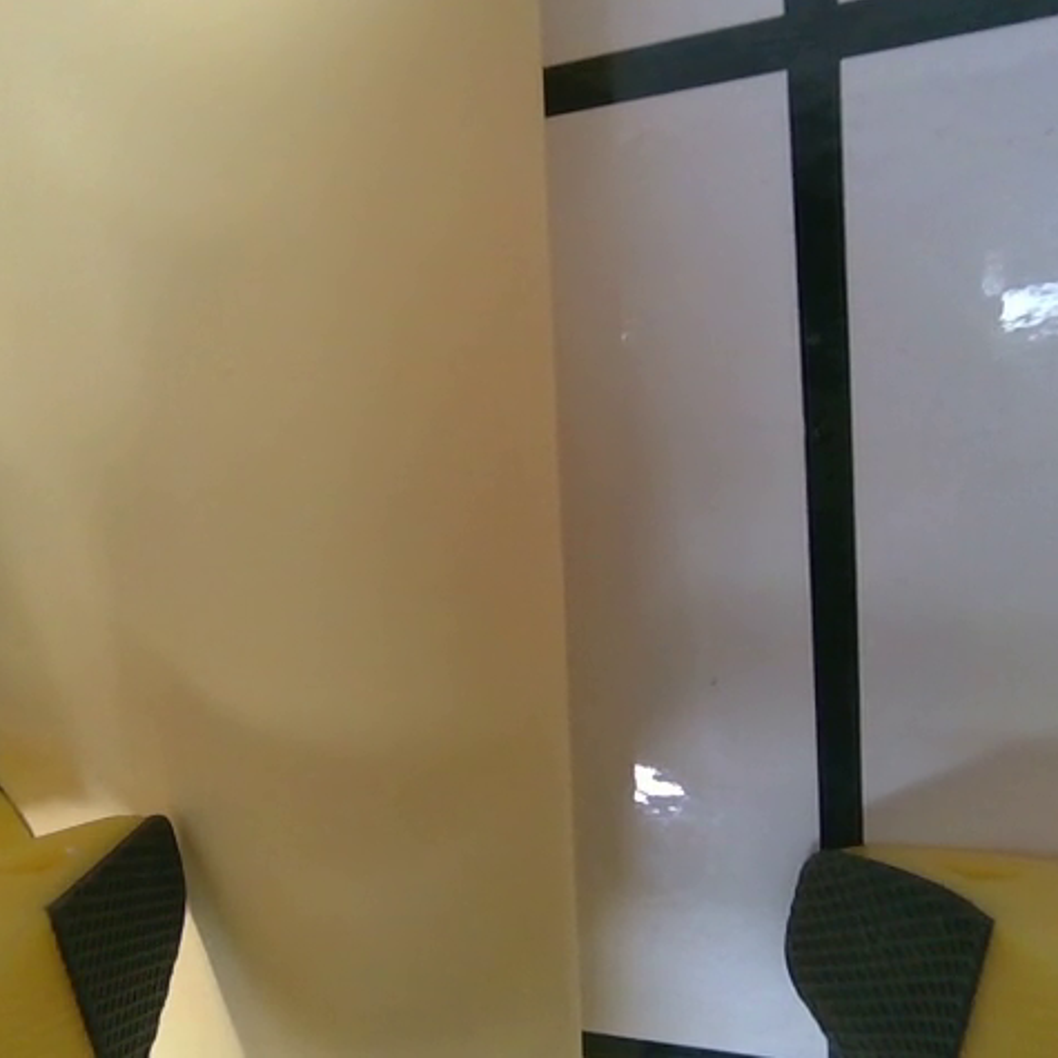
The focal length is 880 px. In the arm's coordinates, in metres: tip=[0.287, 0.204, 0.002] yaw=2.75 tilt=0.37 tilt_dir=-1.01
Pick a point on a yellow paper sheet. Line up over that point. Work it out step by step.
Yellow paper sheet: at (206, 246)
Going straight down, the gripper lands at: (513, 857)
Gap right in the image ≈ -0.026 m
Gap up in the image ≈ 0.063 m
Image right, in the arm's axes = (cos(yaw), sin(yaw)) = (cos(2.75), sin(2.75)) = (-0.924, 0.382)
Image up, in the arm's axes = (-sin(yaw), cos(yaw)) = (-0.382, -0.924)
Move = gap right × image right + gap up × image up = -0.026 × (-0.924, 0.382) + 0.063 × (-0.382, -0.924) = (0.000, -0.068) m
Goal = tip + move = (0.287, 0.204) + (0.000, -0.068) = (0.287, 0.136) m
Length of the move = √(0.000² + (-0.068)²) = 0.068 m
Lined up to begin with (within 0.02 m)? 0.068 ≥ 0.02, so no
